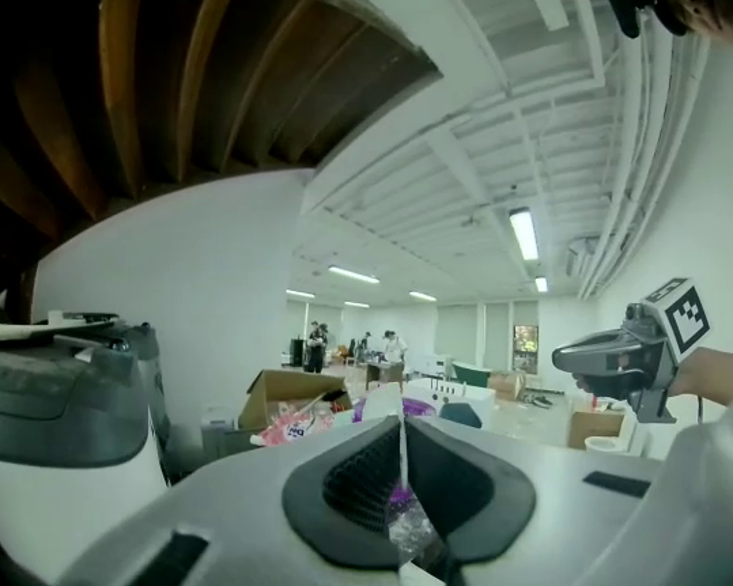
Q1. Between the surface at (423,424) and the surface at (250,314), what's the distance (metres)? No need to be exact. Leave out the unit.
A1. 1.5

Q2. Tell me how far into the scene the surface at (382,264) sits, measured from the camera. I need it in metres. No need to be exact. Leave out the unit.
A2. 4.2

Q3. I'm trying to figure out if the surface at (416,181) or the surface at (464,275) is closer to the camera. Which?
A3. surface at (416,181)

